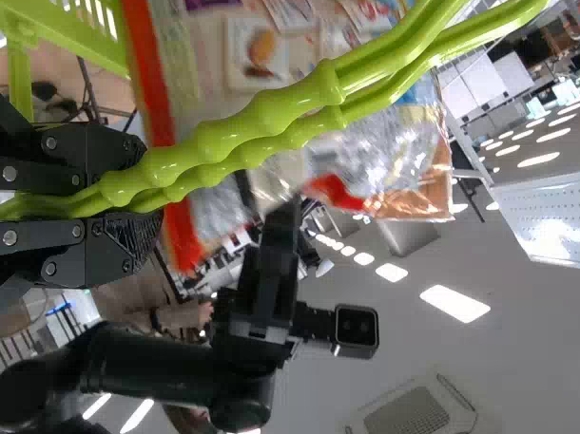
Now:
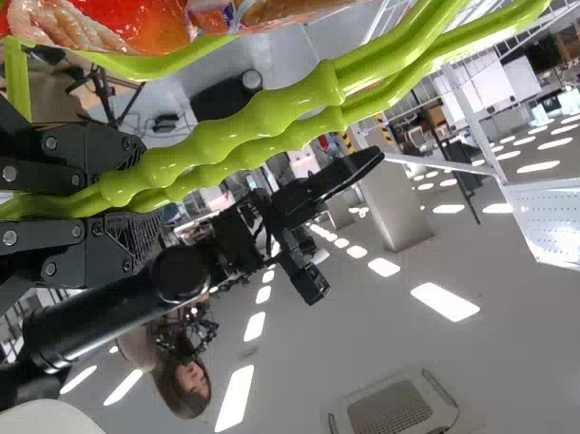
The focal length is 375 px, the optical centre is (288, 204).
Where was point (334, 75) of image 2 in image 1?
moved
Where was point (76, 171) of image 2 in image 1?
on the gripper
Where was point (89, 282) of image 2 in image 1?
on the gripper
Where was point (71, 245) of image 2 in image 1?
on the gripper
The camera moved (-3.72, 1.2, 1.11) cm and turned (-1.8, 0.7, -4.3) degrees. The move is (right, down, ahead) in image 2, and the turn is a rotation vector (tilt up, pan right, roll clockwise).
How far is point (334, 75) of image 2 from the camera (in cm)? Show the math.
In image 1: it moved, so can't triangulate
Estimated depth: about 12.2 cm
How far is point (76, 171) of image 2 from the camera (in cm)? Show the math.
In image 1: it moves with the camera, so can't triangulate
Estimated depth: about 15.9 cm
